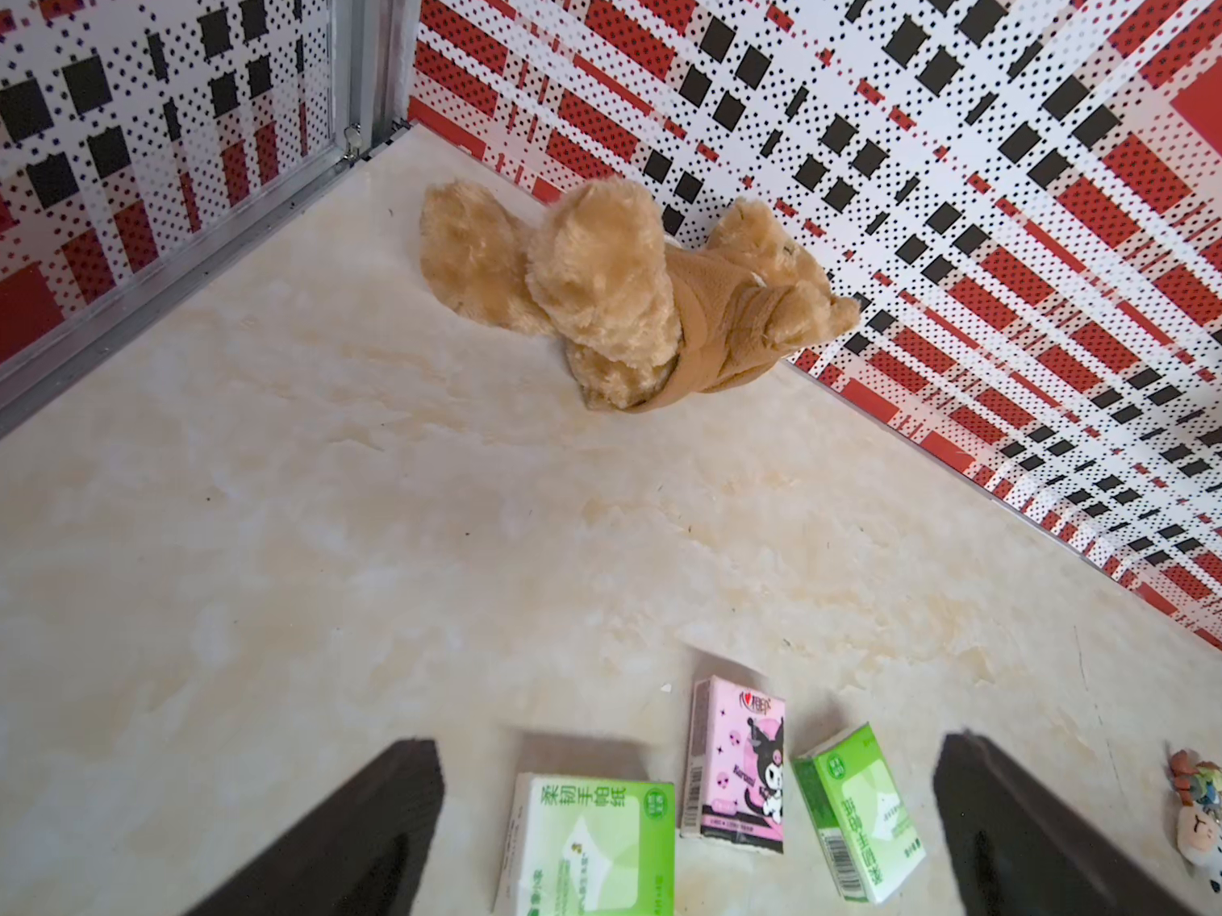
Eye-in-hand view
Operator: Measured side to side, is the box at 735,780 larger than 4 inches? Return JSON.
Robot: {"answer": false}
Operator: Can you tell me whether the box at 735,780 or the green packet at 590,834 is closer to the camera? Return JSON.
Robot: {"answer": "green packet"}
